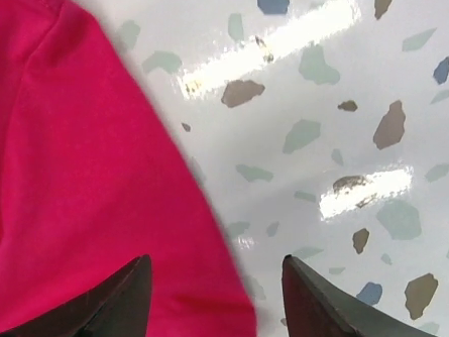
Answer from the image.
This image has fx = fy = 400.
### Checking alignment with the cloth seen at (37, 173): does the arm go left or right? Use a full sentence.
To grasp the cloth seen at (37, 173), the jaws have to slide left.

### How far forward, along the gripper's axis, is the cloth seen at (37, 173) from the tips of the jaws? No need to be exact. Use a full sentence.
The fingertips would draw level with the cloth seen at (37, 173) after a forward move of 0.07 meters.

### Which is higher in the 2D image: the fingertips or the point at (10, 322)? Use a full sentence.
The fingertips are higher in the 2D image.

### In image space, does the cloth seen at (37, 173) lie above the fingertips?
Yes.

